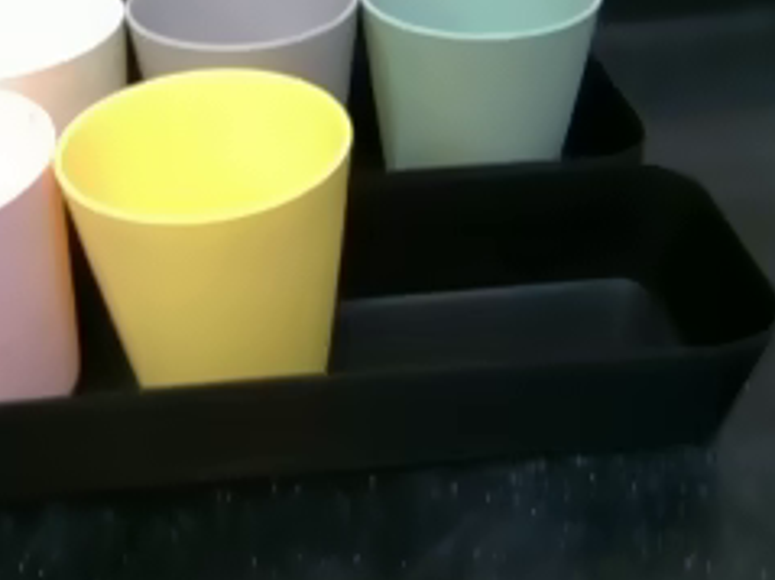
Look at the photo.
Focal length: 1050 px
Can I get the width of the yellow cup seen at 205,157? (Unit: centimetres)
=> 6.1
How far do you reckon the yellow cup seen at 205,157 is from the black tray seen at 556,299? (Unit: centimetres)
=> 12.3
